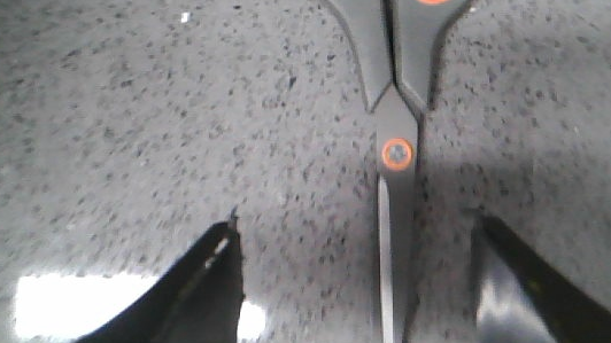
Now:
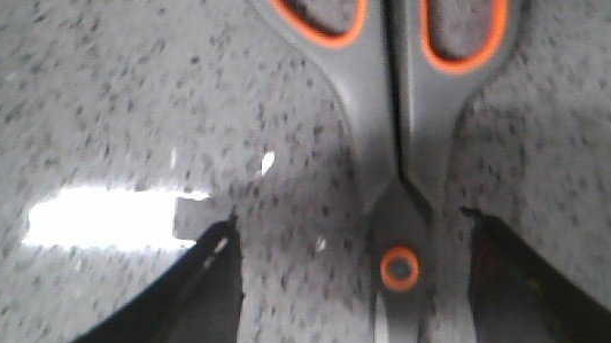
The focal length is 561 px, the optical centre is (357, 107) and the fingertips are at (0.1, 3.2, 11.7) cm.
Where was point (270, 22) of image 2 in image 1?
out of view
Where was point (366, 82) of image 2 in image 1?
[367, 13]
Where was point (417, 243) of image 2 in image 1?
[410, 137]
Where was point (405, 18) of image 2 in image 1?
out of view
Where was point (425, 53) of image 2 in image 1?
out of view
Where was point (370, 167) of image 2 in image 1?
[372, 75]
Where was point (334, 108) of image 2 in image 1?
[343, 38]
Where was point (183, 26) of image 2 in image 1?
out of view
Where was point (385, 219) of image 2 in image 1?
[384, 118]
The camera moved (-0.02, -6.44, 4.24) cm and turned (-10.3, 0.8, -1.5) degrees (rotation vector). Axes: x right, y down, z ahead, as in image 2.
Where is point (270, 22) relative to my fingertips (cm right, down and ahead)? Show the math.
In image 1: out of view, so can't triangulate
Depth ≈ 15.4 cm
Right of the camera = (x − centre x) × depth / focal length = (270 − 357) × 15.4 / 561 = -2.4 cm
Down from the camera = (y − centre y) × depth / focal length = (22 − 107) × 15.4 / 561 = -2.3 cm
Offset = (right, down, depth) − fingertips = (-2.4, -2.3, 15.4) − (0.1, 3.2, 11.7) = (-2.5, -5.5, 3.7) cm
Would the fingertips close on that exact spot? no
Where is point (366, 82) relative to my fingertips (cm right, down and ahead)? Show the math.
In image 1: (367, 13)
Lens distortion: small
With the camera's turn undone = (367, 13) rotated by (10.3, -0.8, 1.5) degrees = (363, -95)
Disparity in y = -95 − 82 = -177 px
Pixels from centre = -95 − 107 = -202 px
Depth = (focal length × move down − pixels from centre × move ahead) / disparity = (561 × (-6.44) − (-202) × 4.24) / (-177) = (-3612.84 − (-856.48)) / (-177) = -2756.36 / (-177) = 15.6 cm
Right of the camera = (x − centre x) × depth / focal length = (366 − 357) × 15.6 / 561 = 0.3 cm
Down from the camera = (y − centre y) × depth / focal length = (82 − 107) × 15.6 / 561 = -0.7 cm
Offset = (right, down, depth) − fingertips = (0.3, -0.7, 15.6) − (0.1, 3.2, 11.7) = (0.2, -3.9, 3.9) cm
Would the fingertips close on that exact spot? no
